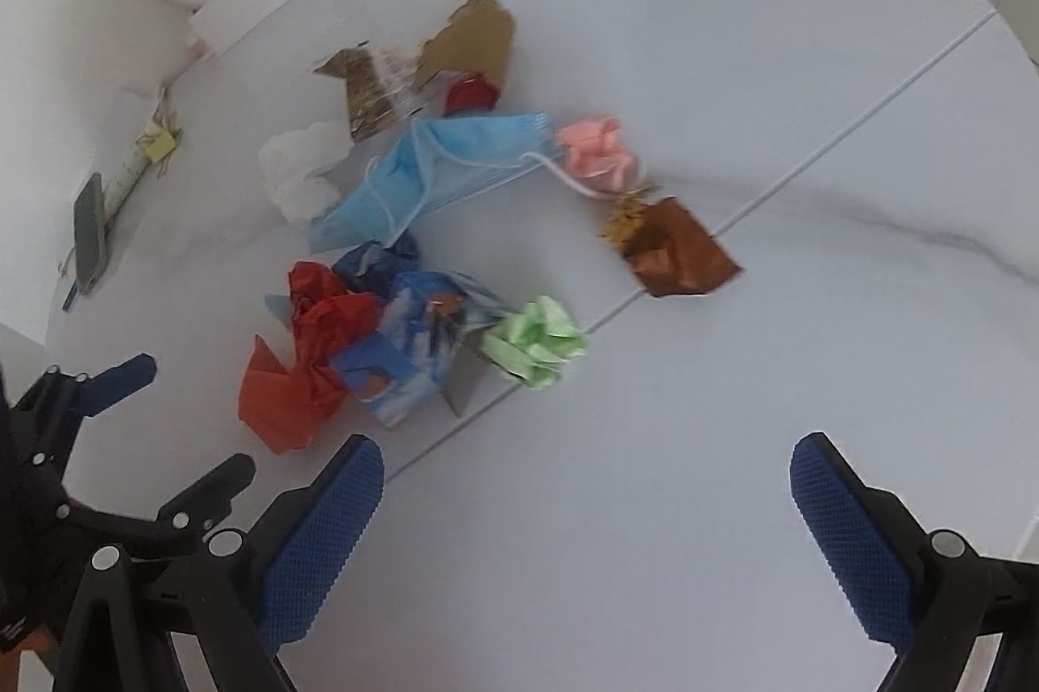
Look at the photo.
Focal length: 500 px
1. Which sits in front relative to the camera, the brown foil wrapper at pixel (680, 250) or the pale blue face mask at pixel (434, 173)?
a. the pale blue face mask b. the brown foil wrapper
b.
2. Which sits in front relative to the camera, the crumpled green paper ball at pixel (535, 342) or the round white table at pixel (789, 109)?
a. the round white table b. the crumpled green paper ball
b.
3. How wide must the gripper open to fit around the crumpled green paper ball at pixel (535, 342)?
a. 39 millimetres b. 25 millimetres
a.
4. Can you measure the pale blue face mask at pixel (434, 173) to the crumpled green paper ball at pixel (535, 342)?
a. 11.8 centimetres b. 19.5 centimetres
a.
